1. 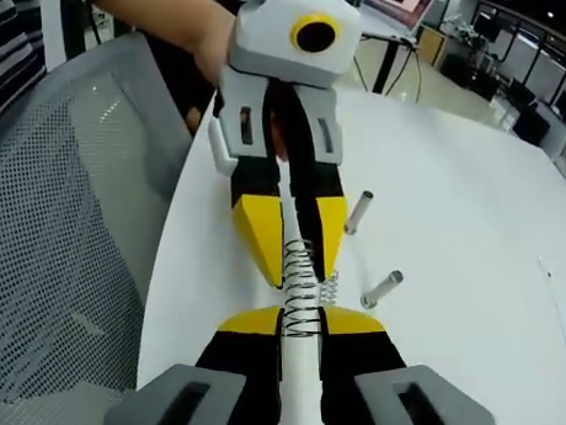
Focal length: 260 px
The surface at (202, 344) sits 187 mm from the camera.
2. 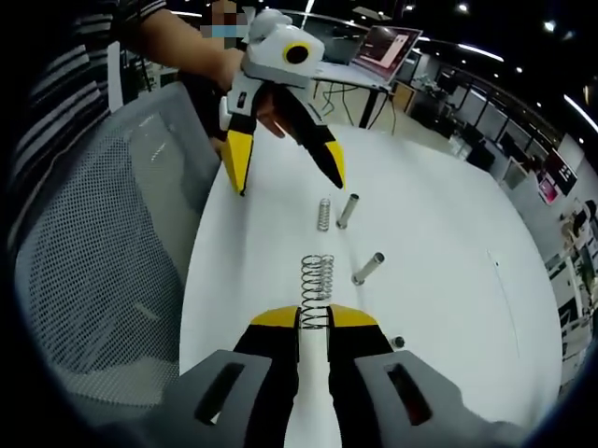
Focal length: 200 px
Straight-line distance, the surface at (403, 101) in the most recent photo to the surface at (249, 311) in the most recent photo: 5295 mm.
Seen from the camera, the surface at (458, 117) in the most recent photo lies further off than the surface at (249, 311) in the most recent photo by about 3107 mm.
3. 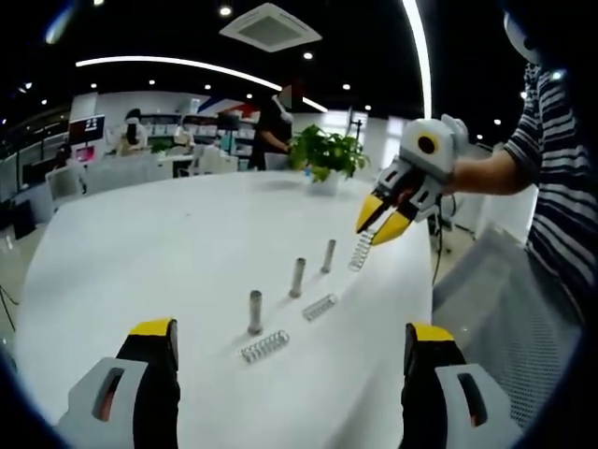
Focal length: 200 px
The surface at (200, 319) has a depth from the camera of 198 mm.
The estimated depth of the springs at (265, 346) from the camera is 180 mm.
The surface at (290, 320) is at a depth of 224 mm.
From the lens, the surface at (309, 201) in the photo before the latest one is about 303 mm away.
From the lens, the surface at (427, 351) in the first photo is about 198 mm away.
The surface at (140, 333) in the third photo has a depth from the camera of 60 mm.
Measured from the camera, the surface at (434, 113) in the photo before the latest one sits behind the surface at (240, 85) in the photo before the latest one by 3435 mm.
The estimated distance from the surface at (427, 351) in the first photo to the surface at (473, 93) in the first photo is 5404 mm.
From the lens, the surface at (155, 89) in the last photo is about 2795 mm away.
